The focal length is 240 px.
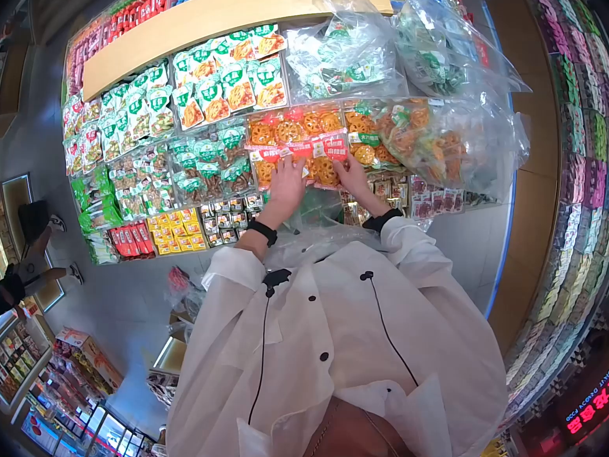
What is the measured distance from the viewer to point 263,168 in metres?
0.635

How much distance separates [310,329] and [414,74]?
523 millimetres

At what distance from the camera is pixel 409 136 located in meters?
0.527

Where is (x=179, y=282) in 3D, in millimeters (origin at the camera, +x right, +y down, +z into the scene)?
(-995, 431, 1698)

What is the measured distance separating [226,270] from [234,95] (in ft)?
1.154

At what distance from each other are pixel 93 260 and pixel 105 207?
0.553 m

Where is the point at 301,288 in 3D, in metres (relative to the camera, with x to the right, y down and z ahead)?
(-0.005, 0.099, 0.385)

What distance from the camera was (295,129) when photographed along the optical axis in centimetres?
58.4

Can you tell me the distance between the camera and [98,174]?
0.653 meters

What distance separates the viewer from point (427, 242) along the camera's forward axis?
435mm

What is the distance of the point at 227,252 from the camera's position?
1.299 feet

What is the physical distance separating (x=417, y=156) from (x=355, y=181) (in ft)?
0.592

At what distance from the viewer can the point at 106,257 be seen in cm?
91.0

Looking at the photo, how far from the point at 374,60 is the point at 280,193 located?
1.225ft

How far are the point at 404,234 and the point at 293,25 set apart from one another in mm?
561

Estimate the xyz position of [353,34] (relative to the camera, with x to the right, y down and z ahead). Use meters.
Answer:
(0.104, -0.417, 0.381)

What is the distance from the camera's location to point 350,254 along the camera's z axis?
1.510ft

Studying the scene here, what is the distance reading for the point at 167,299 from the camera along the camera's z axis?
1.654m

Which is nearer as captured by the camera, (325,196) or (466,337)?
(466,337)
